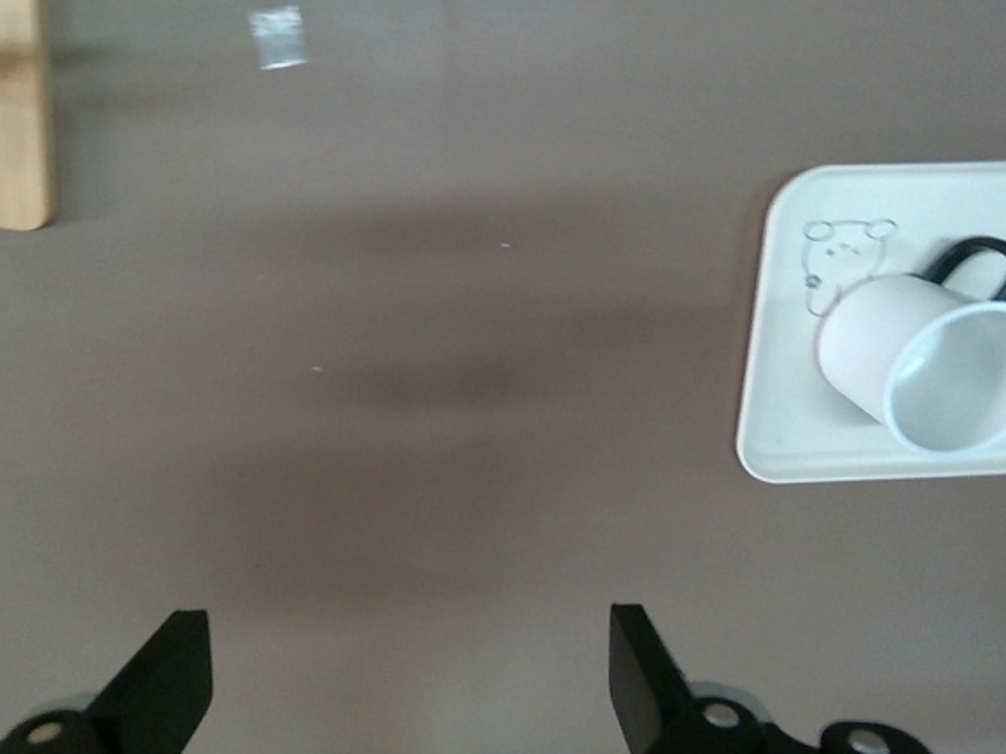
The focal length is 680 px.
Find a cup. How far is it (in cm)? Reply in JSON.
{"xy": [924, 383], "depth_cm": 45.4}
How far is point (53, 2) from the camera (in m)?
0.363
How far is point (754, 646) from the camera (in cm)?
54.7
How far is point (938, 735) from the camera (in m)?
0.594
